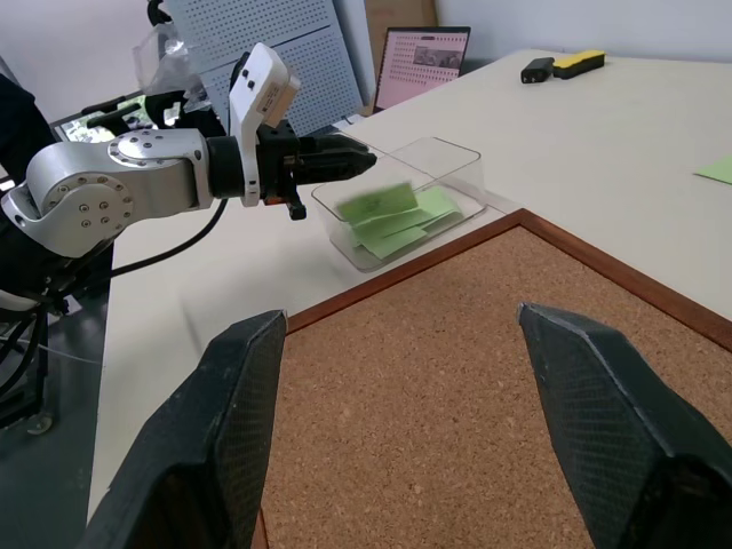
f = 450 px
> I'm wondering how far the surface at (201, 183) is from the note at (382, 204). Report lengths in centimeters. Digits only.
16.5
> How far into the scene is the surface at (53, 187), counting from the camera? Report lengths in centimeters. Digits only.
28.2
> How far from the surface at (374, 128) is the surface at (52, 196)? Report lengths in centimeters. Digits only.
51.5
> Which one is closer up, the surface at (374, 128) or the note at (382, 204)?
note at (382, 204)
> How far off is the surface at (724, 319) from whoever took this picture? Report lengths in centimeters. Digits only.
24.9
> Which is at a greater distance from the camera, the surface at (52, 196) or the surface at (450, 190)?
surface at (450, 190)
> Please compare the surface at (289, 41) and the surface at (201, 183) and say which is nearer to the camera.
surface at (201, 183)
